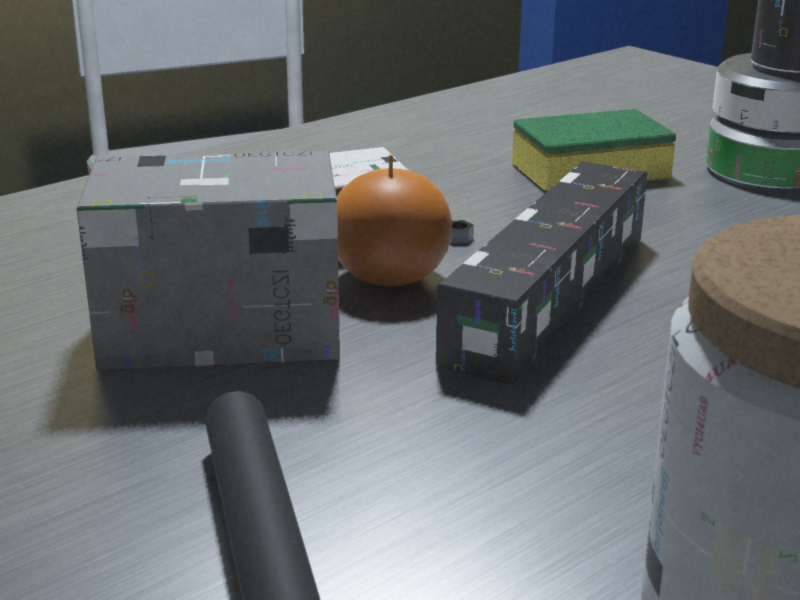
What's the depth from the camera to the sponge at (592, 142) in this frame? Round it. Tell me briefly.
Depth: 77 cm.
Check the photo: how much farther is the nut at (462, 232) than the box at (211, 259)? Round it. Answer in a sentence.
The nut at (462, 232) is 15 cm farther back.
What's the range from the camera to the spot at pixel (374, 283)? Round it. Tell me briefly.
Looks like 63 cm.
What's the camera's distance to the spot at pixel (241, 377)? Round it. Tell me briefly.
About 55 cm from the camera.
